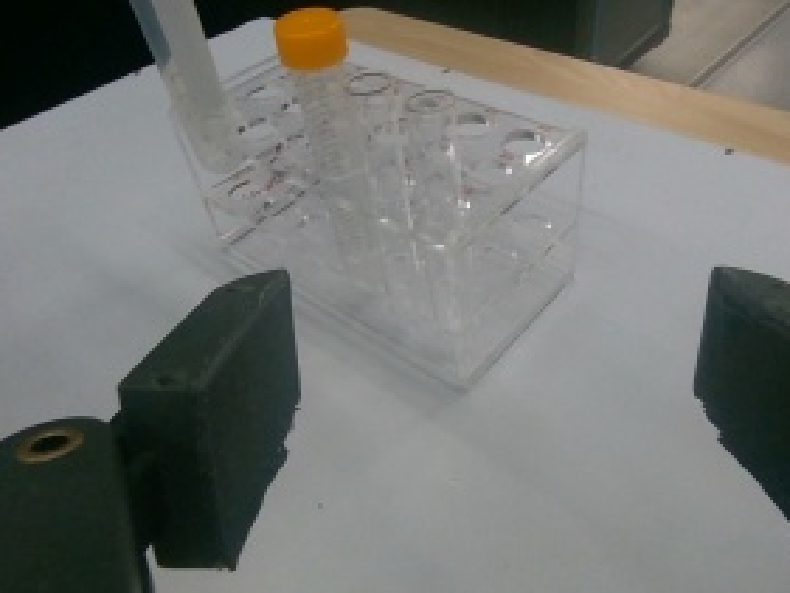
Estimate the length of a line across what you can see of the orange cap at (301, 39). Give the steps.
Actual size ≈ 2.0 cm
Edges: (276, 39), (344, 39)
Apparent size = 344 - 276 = 68 px
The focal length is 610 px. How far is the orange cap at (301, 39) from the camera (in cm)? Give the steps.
Depth = focal length · actual size / apparent size = 610 · 2.0 / 68 = 17.9 cm
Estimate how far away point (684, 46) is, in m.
2.025
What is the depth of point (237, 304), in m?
0.088
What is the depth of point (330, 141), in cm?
20.7
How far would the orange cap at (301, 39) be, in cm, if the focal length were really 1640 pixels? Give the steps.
Depth = focal length · actual size / apparent size = 1640 · 2.0 / 68 = 48.2 cm
